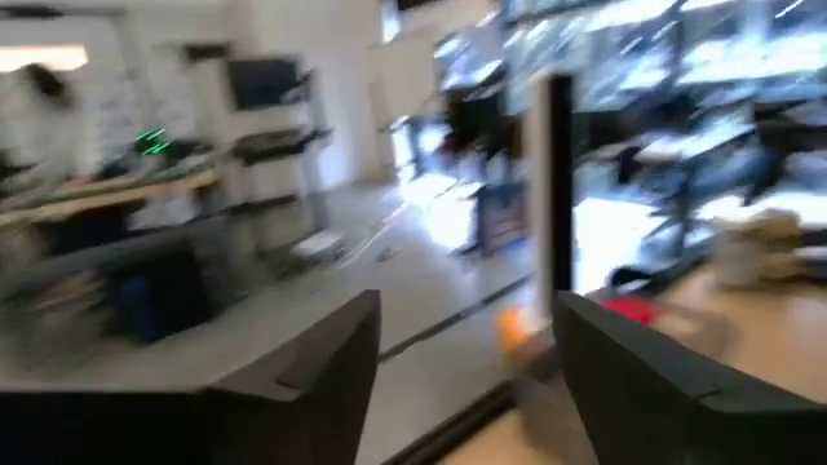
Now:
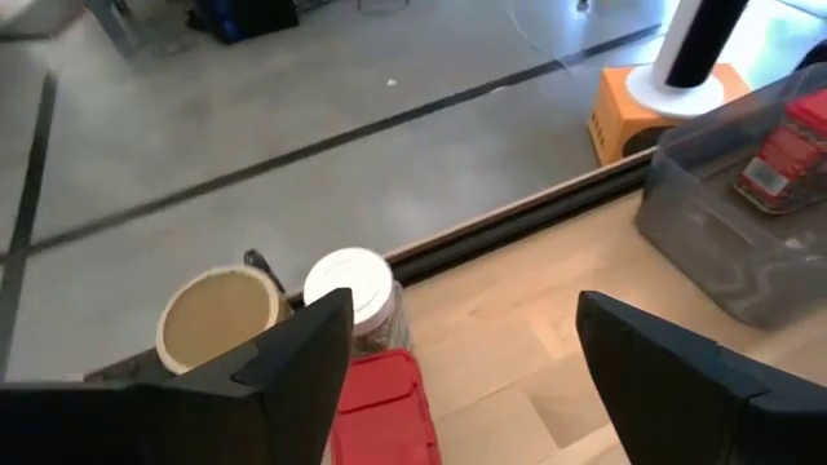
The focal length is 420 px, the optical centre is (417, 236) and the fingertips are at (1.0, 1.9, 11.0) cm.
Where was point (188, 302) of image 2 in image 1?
out of view
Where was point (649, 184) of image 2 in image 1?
[517, 402]
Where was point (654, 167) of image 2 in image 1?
[514, 390]
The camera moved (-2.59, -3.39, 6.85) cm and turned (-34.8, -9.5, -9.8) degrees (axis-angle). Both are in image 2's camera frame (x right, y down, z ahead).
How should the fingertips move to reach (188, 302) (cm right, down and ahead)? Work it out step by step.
Same point in image 1: out of view, so can't triangulate
Depth ≈ 20.9 cm
Right of the camera = (x − centre x) × depth / focal length = (188 − 417) × 20.9 / 420 = -11.4 cm
Down from the camera = (y − centre y) × depth / focal length = (302 − 236) × 20.9 / 420 = 3.3 cm
Offset = (right, down, depth) − fingertips = (-11.4, 3.3, 20.9) − (1.0, 1.9, 11.0) = (-12.4, 1.4, 9.9) cm
Is that point where the fingertips would close? no
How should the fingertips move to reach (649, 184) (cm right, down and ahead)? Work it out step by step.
Same point in image 1: (517, 402)
Lens distortion: small
Corrected for the turn = (517, 402) rotated by (34.8, 9.5, 9.8) degrees = (580, 160)
Shift in x = 580 − 649 = -69 px
Pixels from centre = 580 − 417 = 163 px
Depth = (focal length × move right − pixels from centre × move ahead) / shift = (420 × (-2.59) − 163 × 6.85) / (-69) = (-1087.8 − 1116.55) / (-69) = -2204.35 / (-69) = 31.9 cm
Right of the camera ≈ 17.7 cm
Down from the camera ≈ -4.1 cm
Offset = (right, down, depth) − fingertips = (17.7, -4.1, 31.9) − (1.0, 1.9, 11.0) = (16.7, -6.0, 20.9) cm
Is that point where the fingertips would close? no
